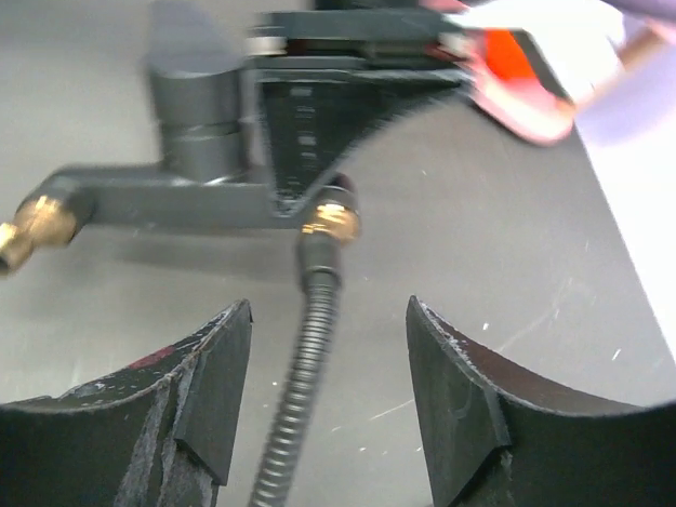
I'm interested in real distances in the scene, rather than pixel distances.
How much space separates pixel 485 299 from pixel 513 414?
1.203ft

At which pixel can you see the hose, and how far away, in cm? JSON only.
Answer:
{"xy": [309, 350], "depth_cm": 16.9}

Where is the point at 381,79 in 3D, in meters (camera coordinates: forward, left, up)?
(0.185, -0.019, 0.076)

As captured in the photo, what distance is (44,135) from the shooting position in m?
0.30

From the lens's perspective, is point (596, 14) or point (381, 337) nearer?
point (596, 14)

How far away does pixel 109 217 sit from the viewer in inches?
9.70

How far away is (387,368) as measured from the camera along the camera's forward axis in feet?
1.09

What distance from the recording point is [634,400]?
0.44 metres

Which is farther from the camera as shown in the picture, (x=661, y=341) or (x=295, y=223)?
(x=661, y=341)

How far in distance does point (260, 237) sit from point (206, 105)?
139mm

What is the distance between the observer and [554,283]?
0.46 m

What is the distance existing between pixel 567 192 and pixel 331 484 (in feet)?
1.54

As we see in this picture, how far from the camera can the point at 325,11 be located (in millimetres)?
170

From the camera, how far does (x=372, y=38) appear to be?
0.578 ft

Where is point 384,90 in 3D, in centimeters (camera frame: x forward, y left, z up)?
(18.7, -2.1, 7.2)

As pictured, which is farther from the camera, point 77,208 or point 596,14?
point 77,208

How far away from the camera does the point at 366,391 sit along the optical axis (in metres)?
0.32

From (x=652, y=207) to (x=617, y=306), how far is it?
0.17 m
